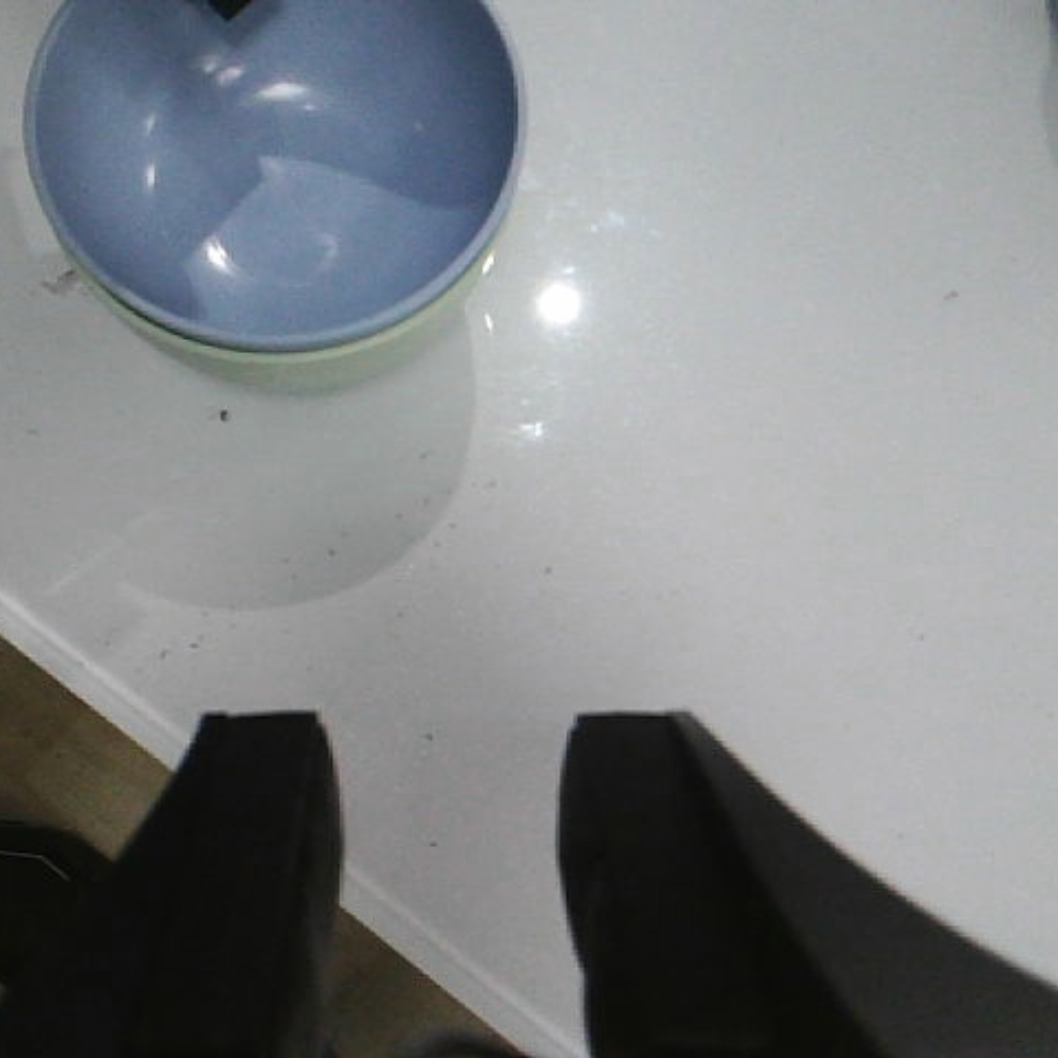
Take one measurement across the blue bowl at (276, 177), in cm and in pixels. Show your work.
True span ≈ 13.1 cm
Edge pixels: (31, 176), (512, 176)
Span in pixels = 512 - 31 = 481 px
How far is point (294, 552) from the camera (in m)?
0.332
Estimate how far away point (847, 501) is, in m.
0.339
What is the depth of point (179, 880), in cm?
8.4
